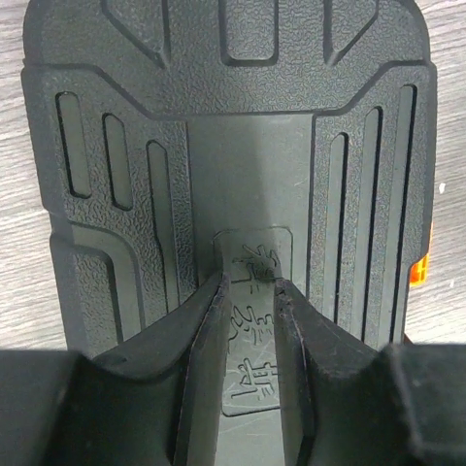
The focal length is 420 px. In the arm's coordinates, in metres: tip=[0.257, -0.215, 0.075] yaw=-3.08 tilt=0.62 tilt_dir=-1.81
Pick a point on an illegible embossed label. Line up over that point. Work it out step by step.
Illegible embossed label: at (255, 254)
Where the gripper would land: (245, 285)
Gap right in the image ≈ 0.004 m
Gap up in the image ≈ 0.012 m
Image right, in the arm's axes = (cos(yaw), sin(yaw)) = (cos(-3.08), sin(-3.08)) = (-0.998, -0.062)
Image up, in the arm's axes = (-sin(yaw), cos(yaw)) = (0.062, -0.998)
Move = gap right × image right + gap up × image up = 0.004 × (-0.998, -0.062) + 0.012 × (0.062, -0.998) = (-0.003, -0.012) m
New position = tip + move = (0.257, -0.215) + (-0.003, -0.012) = (0.254, -0.227) m
Distance to move = √((-0.003)² + (-0.012)²) = 0.012 m
Lined up already (within 0.02 m)? 0.012 < 0.02, so yes
